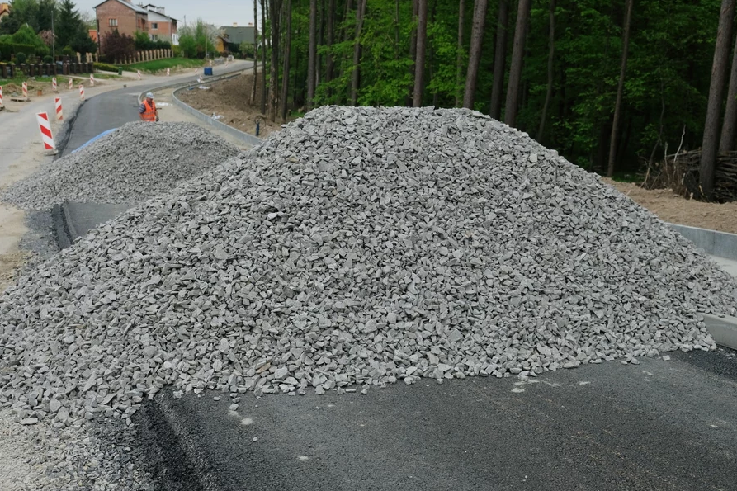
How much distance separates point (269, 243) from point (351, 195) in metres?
1.25

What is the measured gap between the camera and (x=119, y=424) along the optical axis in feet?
19.6

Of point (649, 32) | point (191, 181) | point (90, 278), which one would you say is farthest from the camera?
point (649, 32)

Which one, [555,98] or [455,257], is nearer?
[455,257]

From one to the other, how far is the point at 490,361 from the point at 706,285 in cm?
342

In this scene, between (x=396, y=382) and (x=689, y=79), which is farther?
(x=689, y=79)

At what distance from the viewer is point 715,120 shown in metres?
15.4

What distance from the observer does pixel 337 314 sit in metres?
7.28

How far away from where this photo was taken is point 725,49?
15.6 m

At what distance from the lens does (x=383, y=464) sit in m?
5.25

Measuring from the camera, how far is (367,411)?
20.2ft

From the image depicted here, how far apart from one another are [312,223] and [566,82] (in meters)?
23.6

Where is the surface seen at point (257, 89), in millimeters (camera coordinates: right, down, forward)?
(-9245, -13046, 59760)

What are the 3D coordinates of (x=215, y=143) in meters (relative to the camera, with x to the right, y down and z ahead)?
(-4.30, -2.88, 20.17)

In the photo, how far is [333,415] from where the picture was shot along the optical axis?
6.07 meters

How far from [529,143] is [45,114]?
20.0m

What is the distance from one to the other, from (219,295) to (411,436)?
2.68m

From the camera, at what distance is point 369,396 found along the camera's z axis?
6462 mm

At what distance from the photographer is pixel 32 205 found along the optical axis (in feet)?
52.5

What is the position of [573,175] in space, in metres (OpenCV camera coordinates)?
(2.86, -0.98, 9.91)

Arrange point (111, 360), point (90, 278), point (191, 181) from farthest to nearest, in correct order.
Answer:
point (191, 181) → point (90, 278) → point (111, 360)

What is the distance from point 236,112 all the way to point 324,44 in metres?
6.96

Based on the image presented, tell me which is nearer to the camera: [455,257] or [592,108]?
[455,257]
